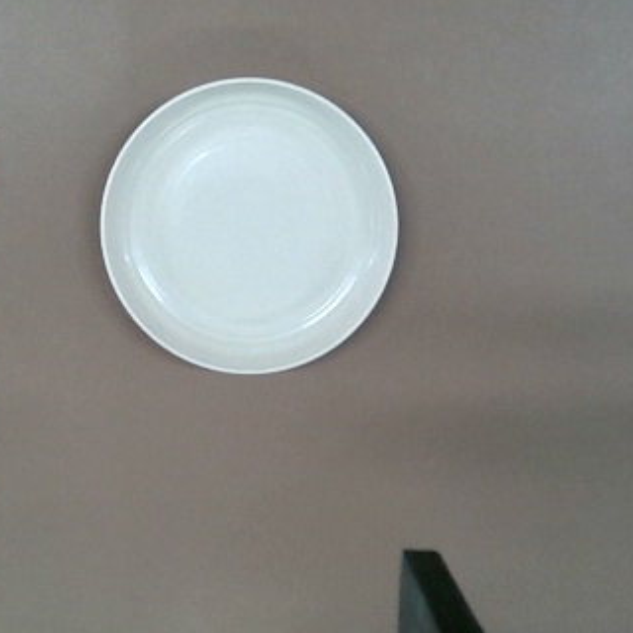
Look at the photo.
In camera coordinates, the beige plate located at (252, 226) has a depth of 52.9 cm.
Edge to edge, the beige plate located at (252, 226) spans 19.9 cm.
